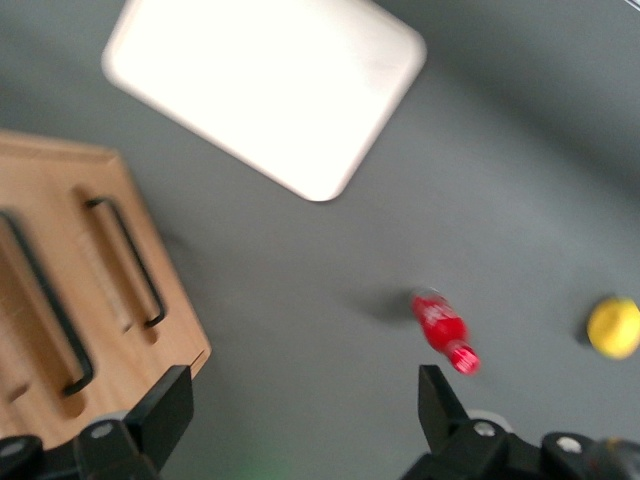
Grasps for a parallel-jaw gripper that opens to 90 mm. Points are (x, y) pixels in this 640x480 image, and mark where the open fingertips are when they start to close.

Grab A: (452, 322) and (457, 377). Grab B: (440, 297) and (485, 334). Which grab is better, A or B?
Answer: A

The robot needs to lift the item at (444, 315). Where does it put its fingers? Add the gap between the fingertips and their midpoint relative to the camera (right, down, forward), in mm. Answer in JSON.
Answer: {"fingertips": [[425, 349], [489, 343]], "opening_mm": 72, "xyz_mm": [149, 119, 432]}

